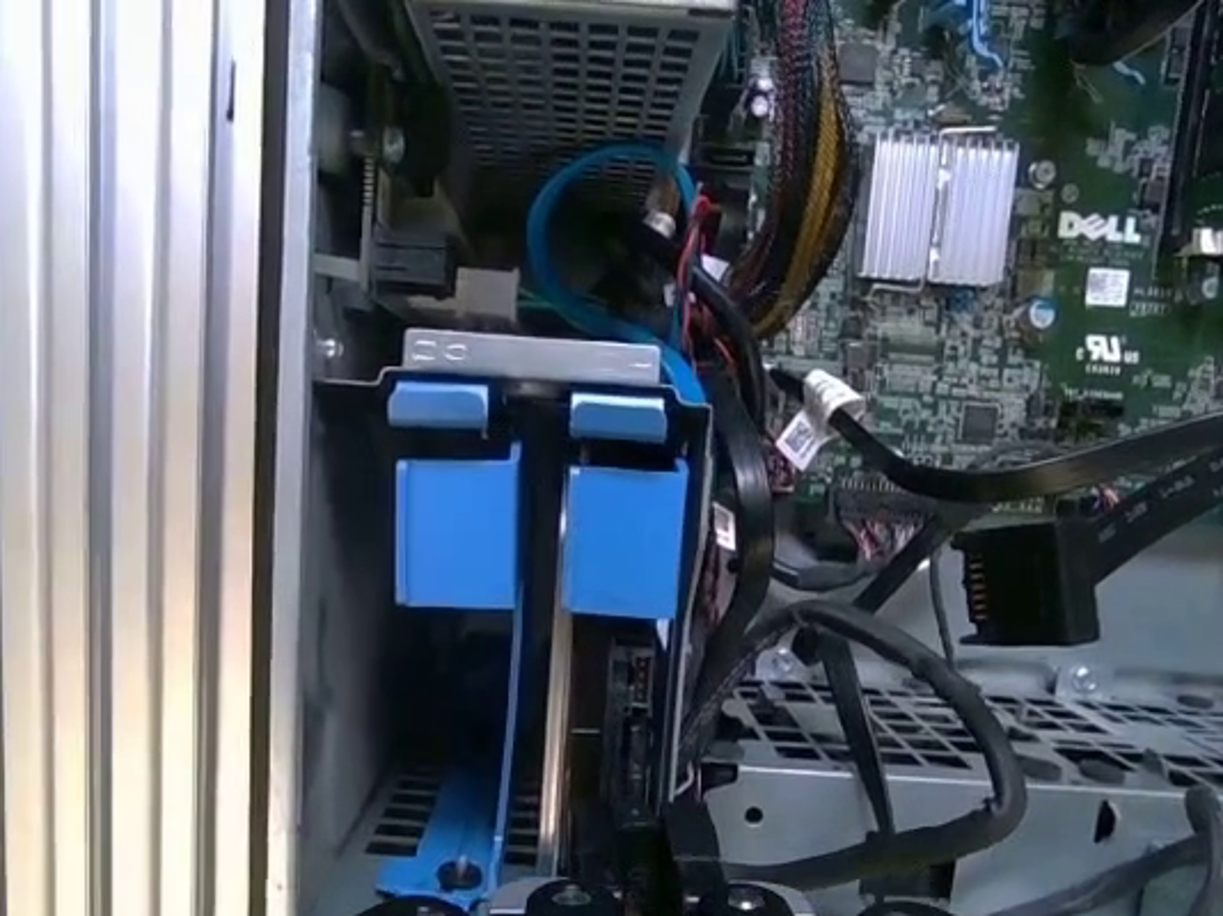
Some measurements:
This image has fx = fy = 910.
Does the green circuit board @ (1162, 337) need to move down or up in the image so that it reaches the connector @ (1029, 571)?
down
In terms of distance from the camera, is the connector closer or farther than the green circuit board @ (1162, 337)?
closer
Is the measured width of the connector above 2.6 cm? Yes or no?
no
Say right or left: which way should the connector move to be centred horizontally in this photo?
left
